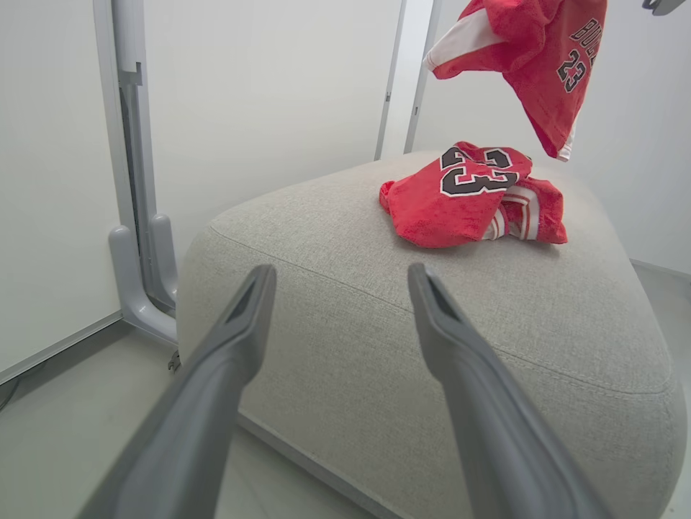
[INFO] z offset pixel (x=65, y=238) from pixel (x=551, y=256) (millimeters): 140
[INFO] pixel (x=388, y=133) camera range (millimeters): 1454
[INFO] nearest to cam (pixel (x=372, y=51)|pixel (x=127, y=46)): pixel (x=127, y=46)
